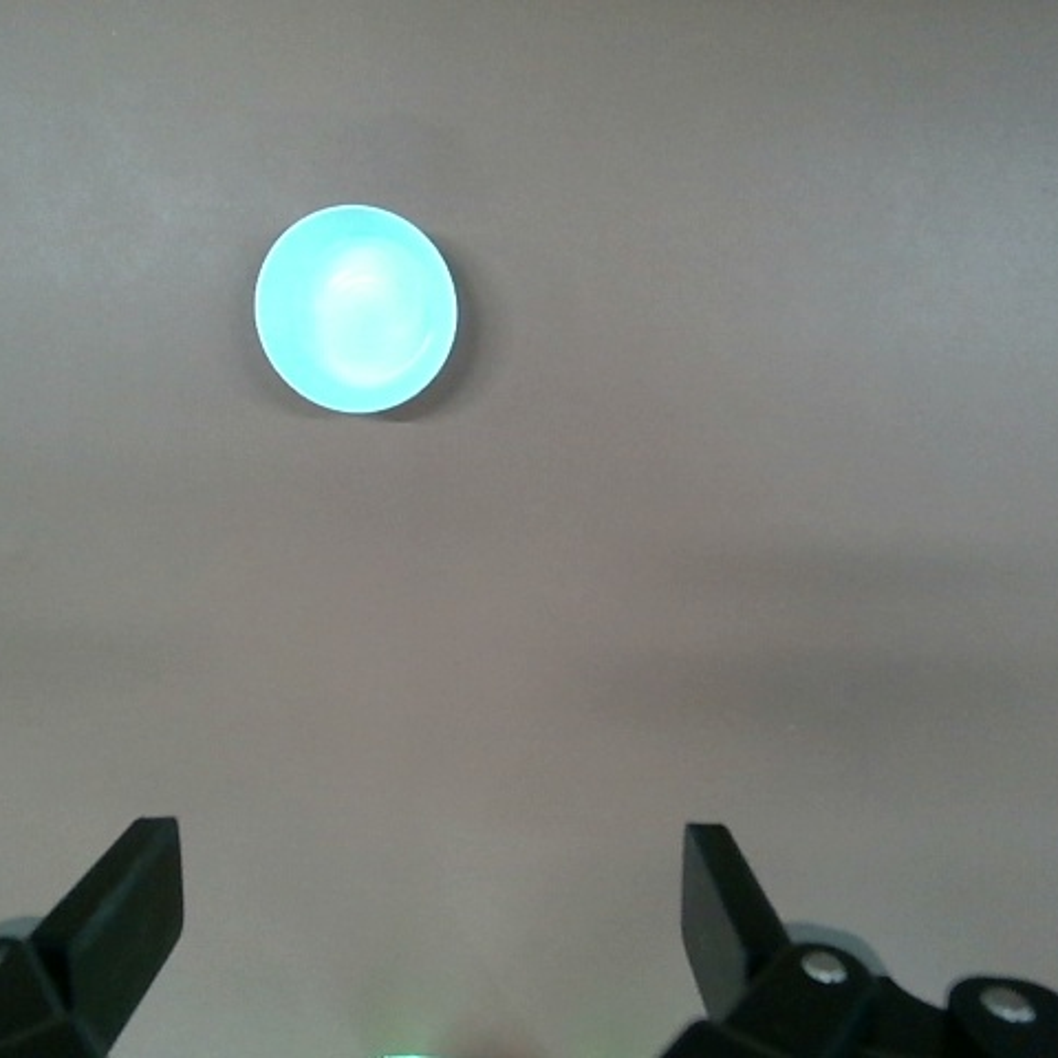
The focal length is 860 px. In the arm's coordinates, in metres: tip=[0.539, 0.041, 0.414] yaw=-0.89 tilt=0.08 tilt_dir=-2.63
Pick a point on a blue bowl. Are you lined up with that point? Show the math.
Blue bowl: pixel (355, 298)
Spot straight below the gripper: (482, 504)
Error right in the picture: about -0.079 m
Error up in the picture: about 0.135 m
Picture right, in the arm's axes = (cos(yaw), sin(yaw)) = (cos(-0.89), sin(-0.89)) = (0.629, -0.777)
Picture up, in the arm's axes = (-sin(yaw), cos(yaw)) = (0.777, 0.629)
Move = error right * picture right + error up * picture up = -0.079 * (0.629, -0.777) + 0.135 * (0.777, 0.629) = (0.055, 0.146) m
New position = tip + move = (0.539, 0.041) + (0.055, 0.146) = (0.594, 0.187) m
Distance to move = sqrt(0.055^2 + 0.146^2) = 0.156 m
Lined up (within 0.02 m)? 0.156 >= 0.02, so no
